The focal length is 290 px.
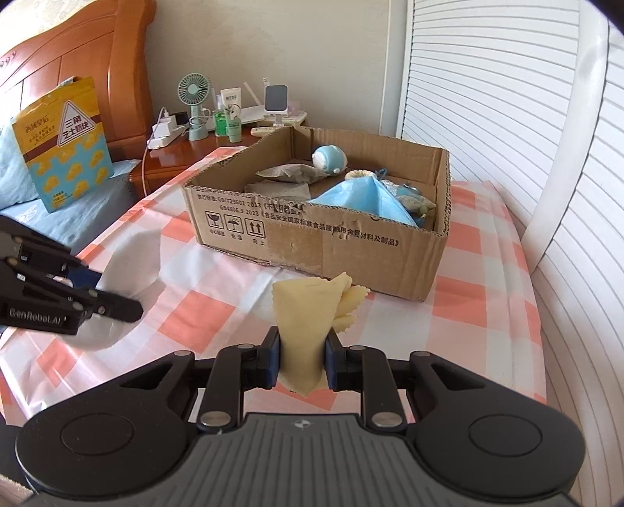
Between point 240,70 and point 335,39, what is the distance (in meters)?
0.336

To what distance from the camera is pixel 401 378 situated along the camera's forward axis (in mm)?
93

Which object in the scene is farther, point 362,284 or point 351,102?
point 351,102

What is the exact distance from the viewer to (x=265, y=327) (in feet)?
0.775

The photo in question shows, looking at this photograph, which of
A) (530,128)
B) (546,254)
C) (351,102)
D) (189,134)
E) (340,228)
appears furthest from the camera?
(351,102)

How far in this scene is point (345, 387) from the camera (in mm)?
100

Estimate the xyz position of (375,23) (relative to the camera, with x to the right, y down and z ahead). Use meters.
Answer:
(0.234, -0.804, 0.689)

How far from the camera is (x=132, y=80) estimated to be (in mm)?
619

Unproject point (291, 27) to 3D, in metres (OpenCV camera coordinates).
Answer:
(-0.042, -0.777, 0.707)

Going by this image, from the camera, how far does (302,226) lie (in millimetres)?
239

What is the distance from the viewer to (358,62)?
0.793m

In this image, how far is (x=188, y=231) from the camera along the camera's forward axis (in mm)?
338

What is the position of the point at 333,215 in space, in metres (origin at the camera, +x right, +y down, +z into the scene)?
(0.022, -0.039, 0.219)

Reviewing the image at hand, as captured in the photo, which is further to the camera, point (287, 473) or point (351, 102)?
point (351, 102)

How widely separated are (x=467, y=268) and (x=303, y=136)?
31.3cm

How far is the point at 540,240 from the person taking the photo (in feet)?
0.963

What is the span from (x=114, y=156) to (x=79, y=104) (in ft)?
0.915

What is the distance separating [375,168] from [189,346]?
358 mm

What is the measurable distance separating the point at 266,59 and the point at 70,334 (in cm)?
98.3

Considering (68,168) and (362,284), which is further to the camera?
(68,168)

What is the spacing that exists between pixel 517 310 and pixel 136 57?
3.420 ft

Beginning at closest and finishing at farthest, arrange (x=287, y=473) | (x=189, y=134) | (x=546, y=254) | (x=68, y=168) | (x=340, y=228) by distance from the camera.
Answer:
(x=287, y=473) → (x=340, y=228) → (x=546, y=254) → (x=68, y=168) → (x=189, y=134)

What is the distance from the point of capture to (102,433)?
0.046m
